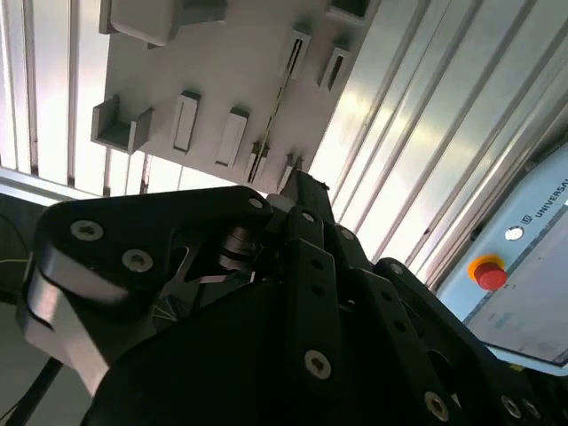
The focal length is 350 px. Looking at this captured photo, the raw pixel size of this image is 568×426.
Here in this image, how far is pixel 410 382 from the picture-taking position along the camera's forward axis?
6.9 cm

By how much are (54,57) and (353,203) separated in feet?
1.06

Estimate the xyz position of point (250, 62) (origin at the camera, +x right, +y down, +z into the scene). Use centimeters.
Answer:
(-2.8, -12.9, 30.6)

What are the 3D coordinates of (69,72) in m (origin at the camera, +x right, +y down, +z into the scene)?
(-0.199, -0.129, 0.325)

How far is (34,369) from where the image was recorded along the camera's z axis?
4.809ft

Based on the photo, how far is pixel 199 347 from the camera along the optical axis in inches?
2.62

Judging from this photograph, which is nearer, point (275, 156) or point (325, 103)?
point (325, 103)

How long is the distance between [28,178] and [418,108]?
417 mm

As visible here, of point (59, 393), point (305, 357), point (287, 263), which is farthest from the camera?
point (59, 393)

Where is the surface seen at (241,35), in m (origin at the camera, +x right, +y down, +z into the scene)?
(-0.035, -0.148, 0.296)

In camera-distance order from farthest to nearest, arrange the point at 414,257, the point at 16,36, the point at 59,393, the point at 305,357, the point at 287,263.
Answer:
1. the point at 59,393
2. the point at 414,257
3. the point at 16,36
4. the point at 287,263
5. the point at 305,357

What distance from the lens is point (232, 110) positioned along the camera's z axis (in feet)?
1.07

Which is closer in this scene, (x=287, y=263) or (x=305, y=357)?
(x=305, y=357)

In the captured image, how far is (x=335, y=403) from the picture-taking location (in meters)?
0.06

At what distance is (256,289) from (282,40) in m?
0.27

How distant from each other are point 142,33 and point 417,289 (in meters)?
0.17

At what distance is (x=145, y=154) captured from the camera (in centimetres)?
36.6

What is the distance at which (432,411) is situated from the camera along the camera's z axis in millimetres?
65

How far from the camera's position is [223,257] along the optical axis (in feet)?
0.37

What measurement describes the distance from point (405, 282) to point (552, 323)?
432 millimetres

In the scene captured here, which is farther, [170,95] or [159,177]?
[159,177]

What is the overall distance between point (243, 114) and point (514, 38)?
0.24m

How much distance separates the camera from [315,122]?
1.092ft
